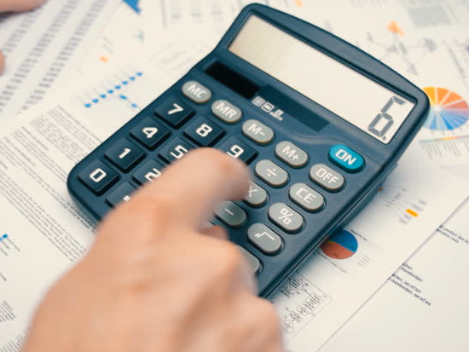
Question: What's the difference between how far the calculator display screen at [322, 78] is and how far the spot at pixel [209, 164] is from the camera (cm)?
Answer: 9.0 centimetres

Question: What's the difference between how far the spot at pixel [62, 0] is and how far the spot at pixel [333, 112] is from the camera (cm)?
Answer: 11.0 centimetres

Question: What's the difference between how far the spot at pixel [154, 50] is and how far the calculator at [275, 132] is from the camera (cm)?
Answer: 7.5 centimetres

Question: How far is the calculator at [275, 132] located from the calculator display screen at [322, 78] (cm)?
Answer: 3.8 centimetres

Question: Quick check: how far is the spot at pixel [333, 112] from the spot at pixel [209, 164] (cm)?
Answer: 10.7 centimetres

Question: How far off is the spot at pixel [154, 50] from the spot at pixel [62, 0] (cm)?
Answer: 8.5 centimetres

